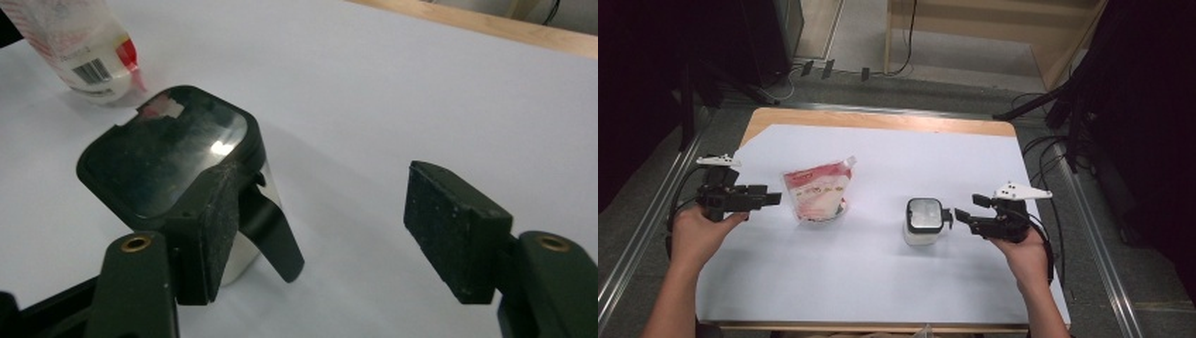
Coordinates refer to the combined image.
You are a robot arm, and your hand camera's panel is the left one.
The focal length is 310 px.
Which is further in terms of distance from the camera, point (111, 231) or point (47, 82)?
point (47, 82)

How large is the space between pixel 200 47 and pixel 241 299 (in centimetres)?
30.2

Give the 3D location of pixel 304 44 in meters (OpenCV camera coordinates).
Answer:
(0.006, -0.140, 0.344)

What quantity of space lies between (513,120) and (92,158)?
0.28 metres

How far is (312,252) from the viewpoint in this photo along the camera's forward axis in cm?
19.3

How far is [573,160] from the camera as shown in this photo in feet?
0.68

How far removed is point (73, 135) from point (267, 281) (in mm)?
248

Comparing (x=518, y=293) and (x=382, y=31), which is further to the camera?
(x=382, y=31)

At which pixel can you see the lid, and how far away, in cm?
(170, 148), 14.6 cm

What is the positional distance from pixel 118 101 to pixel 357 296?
0.936ft

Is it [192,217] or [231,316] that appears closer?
[192,217]

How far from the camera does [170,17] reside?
0.43m

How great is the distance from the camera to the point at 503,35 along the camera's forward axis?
0.33 metres

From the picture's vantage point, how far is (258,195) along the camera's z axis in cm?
13.3

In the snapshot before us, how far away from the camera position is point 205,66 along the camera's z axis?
0.34 m

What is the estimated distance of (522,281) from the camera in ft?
0.20

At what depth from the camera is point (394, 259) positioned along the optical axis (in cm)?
18.3

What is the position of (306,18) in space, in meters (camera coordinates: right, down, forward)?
(0.010, -0.186, 0.380)
